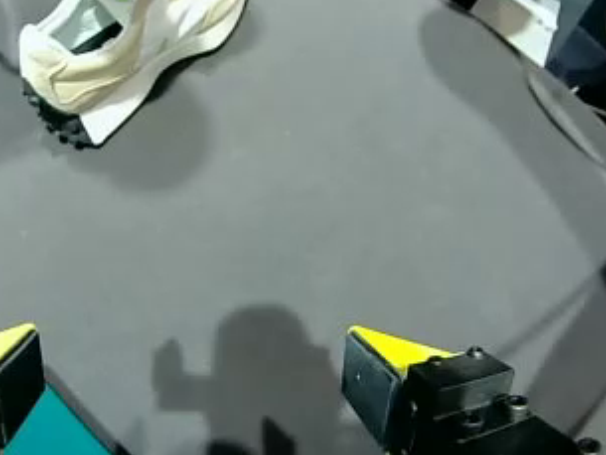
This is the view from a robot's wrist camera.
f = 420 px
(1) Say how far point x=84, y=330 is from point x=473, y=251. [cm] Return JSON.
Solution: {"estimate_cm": 33.5}
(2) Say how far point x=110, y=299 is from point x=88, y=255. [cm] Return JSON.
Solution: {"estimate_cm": 4.2}
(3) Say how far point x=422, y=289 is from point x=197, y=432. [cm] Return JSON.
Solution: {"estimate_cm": 20.9}
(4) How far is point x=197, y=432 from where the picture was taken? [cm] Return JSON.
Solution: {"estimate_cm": 27.9}
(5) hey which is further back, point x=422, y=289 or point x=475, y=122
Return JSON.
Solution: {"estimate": "point x=475, y=122"}
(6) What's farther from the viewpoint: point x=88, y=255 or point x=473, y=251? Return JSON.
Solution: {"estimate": "point x=473, y=251"}
